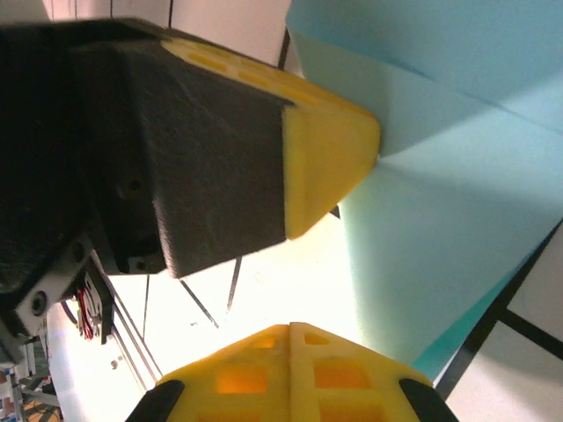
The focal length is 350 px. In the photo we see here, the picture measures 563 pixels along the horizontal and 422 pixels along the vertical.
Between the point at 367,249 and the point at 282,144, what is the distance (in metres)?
0.054

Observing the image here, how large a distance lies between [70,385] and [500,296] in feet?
2.482

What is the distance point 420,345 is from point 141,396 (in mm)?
301

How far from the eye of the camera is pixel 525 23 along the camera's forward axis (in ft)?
0.248

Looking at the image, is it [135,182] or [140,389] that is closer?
[135,182]

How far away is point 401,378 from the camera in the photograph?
63 mm

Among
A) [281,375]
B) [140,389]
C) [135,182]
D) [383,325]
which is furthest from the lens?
[140,389]

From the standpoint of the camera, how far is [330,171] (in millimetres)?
89

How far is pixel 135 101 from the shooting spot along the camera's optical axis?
0.231 ft

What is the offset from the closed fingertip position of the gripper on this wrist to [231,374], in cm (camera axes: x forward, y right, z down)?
(-2.1, -1.2, -0.1)

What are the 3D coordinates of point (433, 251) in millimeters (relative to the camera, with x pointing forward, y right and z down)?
(98, 43, 10)

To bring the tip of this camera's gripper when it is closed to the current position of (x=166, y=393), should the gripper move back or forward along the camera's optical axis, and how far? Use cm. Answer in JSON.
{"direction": "back", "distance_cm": 3.3}

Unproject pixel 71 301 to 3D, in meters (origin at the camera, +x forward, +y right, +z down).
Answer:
(0.461, -0.280, 0.117)

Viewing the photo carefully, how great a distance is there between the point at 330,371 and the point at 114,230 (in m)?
0.066

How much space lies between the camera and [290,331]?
84 millimetres

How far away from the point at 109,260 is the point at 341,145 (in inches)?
2.80

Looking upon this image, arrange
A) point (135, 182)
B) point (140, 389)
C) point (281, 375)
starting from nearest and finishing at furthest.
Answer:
point (281, 375) < point (135, 182) < point (140, 389)

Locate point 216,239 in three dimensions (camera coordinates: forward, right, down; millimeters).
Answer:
(89, -17, 6)

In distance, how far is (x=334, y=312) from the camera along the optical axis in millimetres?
129

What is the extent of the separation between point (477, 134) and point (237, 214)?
63 mm

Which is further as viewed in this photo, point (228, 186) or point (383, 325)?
point (383, 325)

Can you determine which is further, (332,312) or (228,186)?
(332,312)

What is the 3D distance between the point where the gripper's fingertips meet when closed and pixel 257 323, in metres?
0.077

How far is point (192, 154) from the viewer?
0.252ft

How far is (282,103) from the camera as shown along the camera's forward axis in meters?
0.073

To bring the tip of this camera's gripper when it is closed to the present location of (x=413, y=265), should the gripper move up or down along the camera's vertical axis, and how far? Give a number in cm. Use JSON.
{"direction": "up", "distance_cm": 2.0}

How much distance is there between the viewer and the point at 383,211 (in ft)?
0.353
